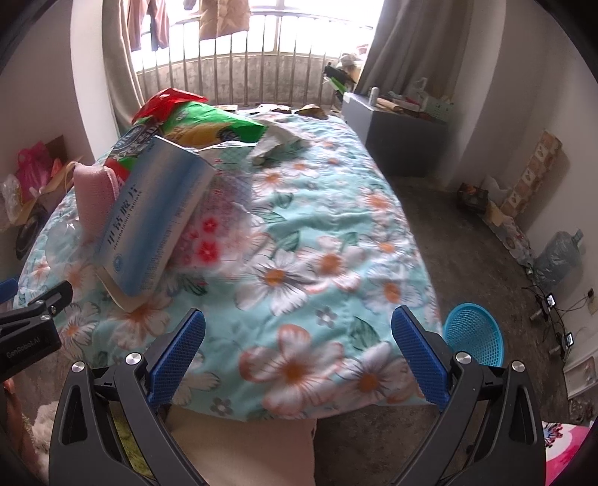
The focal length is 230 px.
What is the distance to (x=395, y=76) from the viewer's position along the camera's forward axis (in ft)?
3.488

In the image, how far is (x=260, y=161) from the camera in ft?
1.046

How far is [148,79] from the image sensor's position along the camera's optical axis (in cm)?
151.4

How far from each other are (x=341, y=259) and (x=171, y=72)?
2533mm

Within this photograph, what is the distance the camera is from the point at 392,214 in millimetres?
280

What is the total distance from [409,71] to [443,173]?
0.730 m

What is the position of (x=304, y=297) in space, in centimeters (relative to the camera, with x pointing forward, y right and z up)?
(19.1, 0.7, -4.2)

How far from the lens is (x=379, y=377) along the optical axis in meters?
0.158

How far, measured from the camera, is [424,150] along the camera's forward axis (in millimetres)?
1185

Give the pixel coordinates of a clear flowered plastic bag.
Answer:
(209, 239)

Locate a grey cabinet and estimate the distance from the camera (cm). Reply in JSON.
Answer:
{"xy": [404, 127], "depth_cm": 103.5}

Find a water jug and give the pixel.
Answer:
[557,254]

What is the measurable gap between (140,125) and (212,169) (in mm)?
197

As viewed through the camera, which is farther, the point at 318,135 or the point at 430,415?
the point at 430,415

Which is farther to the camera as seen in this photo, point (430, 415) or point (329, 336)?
point (430, 415)

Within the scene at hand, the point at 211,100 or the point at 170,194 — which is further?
the point at 211,100

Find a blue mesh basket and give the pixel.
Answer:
(475, 337)

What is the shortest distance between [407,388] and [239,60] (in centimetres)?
250.0

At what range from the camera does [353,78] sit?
1389 millimetres

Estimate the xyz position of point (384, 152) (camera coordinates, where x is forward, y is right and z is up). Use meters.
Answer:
(1.150, 0.490, 0.530)

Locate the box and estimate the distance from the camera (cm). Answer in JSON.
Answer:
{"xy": [150, 217], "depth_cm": 15.7}

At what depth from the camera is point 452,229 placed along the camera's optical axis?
105.4 centimetres
